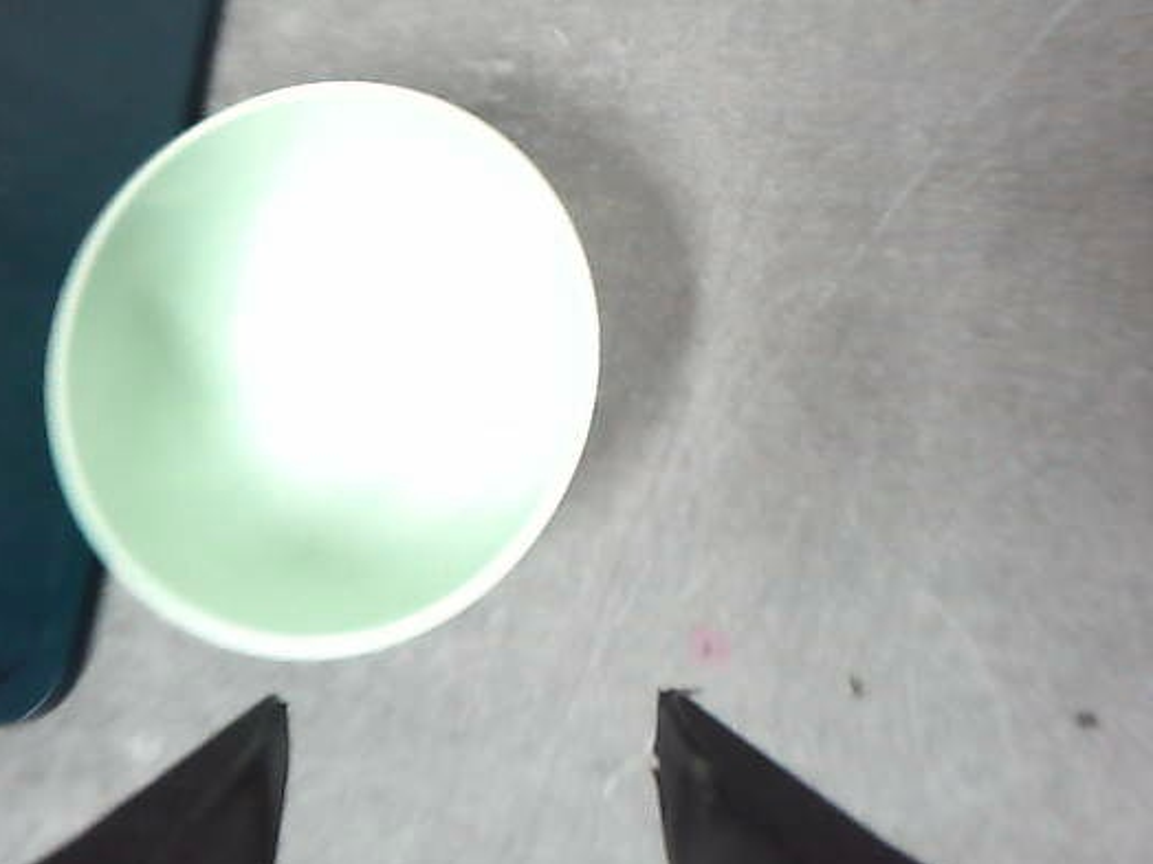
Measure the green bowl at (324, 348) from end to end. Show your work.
Real size ≈ 13.8 cm
Edge pixels: (322, 84), (322, 658)
Size in pixels = 658 - 84 = 574 px
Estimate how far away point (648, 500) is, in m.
0.271
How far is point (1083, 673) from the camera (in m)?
0.244
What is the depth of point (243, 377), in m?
0.300
